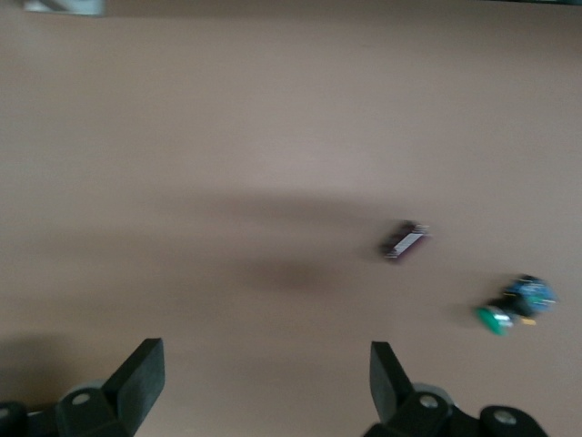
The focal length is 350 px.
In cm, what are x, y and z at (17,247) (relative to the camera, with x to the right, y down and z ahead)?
(-36.6, 3.6, 46.2)

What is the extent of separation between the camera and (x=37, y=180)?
1.477ft

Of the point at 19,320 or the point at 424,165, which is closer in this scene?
the point at 424,165

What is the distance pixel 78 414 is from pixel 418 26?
45.6cm

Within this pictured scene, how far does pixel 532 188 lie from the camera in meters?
0.411

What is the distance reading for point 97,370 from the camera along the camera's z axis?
0.477 metres

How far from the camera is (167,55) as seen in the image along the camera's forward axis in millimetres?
421

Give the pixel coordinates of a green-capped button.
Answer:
(514, 305)

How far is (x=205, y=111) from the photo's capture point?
0.426 metres

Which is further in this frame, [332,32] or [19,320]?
[19,320]

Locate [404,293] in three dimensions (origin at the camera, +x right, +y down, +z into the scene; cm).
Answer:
(13.8, 9.2, 43.7)

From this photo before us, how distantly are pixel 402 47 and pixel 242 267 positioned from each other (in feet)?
1.061

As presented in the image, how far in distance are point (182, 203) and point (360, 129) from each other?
9.31 inches

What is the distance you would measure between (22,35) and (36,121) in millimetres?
104

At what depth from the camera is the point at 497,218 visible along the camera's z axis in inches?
16.46

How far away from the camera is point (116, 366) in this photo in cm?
47.4

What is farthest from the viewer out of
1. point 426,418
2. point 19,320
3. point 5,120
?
point 19,320

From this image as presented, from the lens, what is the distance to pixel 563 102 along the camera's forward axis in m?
0.398
